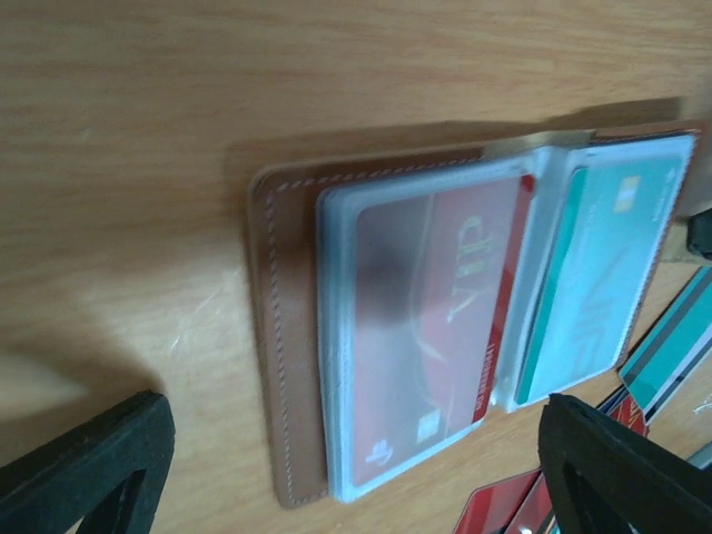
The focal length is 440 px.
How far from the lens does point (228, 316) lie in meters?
0.10

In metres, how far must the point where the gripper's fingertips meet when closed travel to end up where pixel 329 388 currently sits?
0.02

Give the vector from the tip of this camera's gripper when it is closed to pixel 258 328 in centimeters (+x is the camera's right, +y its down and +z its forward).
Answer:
(-2.3, -1.9, 0.7)

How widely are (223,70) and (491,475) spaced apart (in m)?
0.20

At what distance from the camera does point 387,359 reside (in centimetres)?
11.3

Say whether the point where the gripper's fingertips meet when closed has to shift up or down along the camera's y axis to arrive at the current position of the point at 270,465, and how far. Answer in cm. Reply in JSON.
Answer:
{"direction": "down", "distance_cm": 2.4}

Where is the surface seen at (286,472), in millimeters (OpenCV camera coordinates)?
(-19, 61, 127)

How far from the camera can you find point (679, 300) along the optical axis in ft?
0.73

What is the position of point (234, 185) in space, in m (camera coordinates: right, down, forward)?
(-0.023, -0.016, 0.086)

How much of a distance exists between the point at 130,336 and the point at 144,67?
0.05 m

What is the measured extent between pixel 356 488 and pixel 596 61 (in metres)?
0.14

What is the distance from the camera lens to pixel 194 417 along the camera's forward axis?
0.10 m

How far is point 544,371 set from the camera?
0.15 m

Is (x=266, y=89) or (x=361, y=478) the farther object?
(x=361, y=478)

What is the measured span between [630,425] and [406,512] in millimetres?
164

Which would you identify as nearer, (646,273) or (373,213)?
(373,213)

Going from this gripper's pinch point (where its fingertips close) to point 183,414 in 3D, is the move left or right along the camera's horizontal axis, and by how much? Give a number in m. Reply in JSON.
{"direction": "left", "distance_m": 0.040}

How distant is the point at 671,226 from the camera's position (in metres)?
0.18

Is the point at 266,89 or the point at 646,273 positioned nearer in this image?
the point at 266,89

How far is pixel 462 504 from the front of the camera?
19.4 cm

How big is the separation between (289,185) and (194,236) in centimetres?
2.2

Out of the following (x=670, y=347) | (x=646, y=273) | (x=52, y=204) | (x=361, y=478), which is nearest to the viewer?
(x=52, y=204)

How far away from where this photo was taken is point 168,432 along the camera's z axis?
9.2cm

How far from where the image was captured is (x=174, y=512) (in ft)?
0.37

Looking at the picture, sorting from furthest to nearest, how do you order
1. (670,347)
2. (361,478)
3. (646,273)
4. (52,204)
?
1. (670,347)
2. (646,273)
3. (361,478)
4. (52,204)

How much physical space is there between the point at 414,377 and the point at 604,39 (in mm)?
108

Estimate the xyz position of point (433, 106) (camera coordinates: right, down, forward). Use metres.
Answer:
(0.019, -0.037, 0.102)
